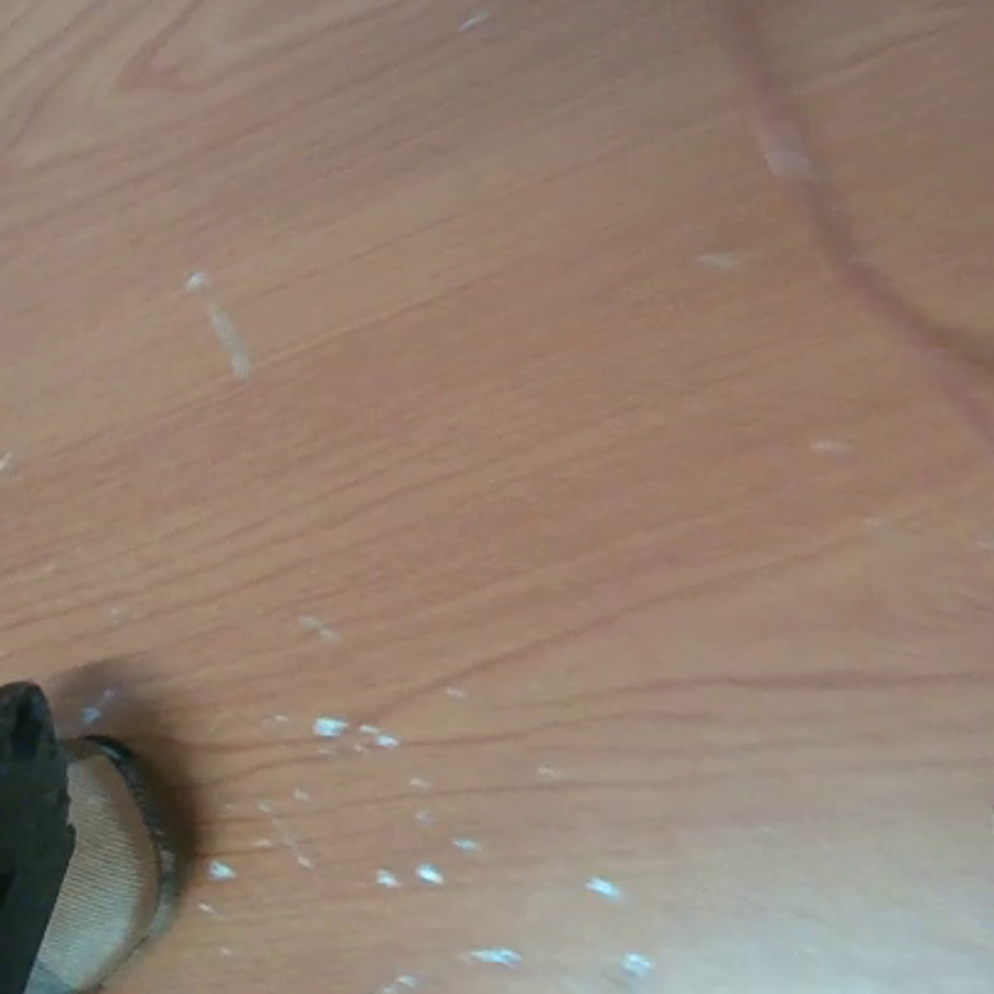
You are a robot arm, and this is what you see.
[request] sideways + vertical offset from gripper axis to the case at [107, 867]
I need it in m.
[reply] It's 0.106 m left and 0.140 m down.
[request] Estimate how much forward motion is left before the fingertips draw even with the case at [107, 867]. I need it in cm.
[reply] Close to 8.7 cm.
